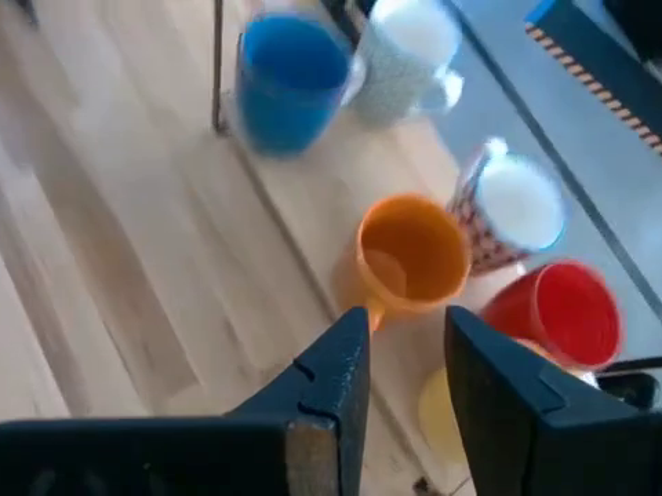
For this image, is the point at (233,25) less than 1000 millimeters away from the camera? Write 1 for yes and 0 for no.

1

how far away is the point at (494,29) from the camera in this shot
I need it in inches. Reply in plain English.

From the lens, the point at (494,29) is about 77.9 inches away.

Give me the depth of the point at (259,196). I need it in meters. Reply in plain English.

In this image, the depth of the point at (259,196) is roughly 0.449 meters.

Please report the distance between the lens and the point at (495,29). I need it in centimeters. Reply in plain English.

The range from the camera to the point at (495,29) is 198.2 centimeters.

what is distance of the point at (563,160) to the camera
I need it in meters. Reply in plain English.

The range from the camera to the point at (563,160) is 1.790 meters.

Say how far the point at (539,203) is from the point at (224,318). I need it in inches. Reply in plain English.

The distance of the point at (539,203) from the point at (224,318) is about 11.1 inches.

